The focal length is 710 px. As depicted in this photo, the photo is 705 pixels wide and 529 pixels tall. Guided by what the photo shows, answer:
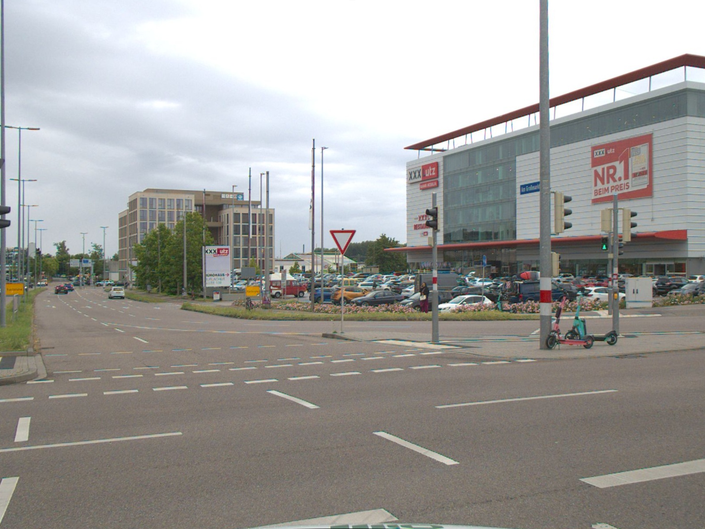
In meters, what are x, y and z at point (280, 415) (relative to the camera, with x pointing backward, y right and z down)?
(-8.32, -0.84, 1.69)

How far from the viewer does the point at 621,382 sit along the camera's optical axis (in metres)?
10.0

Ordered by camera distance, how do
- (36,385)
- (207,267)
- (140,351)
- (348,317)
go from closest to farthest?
1. (36,385)
2. (140,351)
3. (348,317)
4. (207,267)

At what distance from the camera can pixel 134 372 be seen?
13.3 meters

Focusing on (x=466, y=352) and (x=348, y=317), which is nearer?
(x=466, y=352)

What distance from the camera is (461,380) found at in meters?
10.5

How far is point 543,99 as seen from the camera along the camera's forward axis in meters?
14.9

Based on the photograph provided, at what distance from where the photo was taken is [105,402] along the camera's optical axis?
982 centimetres

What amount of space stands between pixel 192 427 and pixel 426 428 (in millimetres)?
2574

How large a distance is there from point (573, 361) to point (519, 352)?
5.96ft

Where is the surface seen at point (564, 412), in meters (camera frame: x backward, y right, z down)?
(-7.87, 2.34, 1.56)

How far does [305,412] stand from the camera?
27.8 feet

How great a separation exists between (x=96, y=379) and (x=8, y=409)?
2983 mm

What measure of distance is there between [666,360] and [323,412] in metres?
7.00

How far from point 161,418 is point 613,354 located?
29.5ft

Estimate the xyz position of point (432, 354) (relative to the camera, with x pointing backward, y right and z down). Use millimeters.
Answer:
(-14383, 1612, 1737)

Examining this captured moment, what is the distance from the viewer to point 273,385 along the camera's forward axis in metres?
10.9

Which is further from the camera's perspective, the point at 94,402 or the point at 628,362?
the point at 628,362

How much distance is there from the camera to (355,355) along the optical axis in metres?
14.9

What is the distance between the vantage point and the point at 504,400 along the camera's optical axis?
880cm

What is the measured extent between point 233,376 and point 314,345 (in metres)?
6.38

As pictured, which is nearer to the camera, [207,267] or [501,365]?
[501,365]

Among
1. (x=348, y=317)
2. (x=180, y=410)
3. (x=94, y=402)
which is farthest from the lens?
(x=348, y=317)
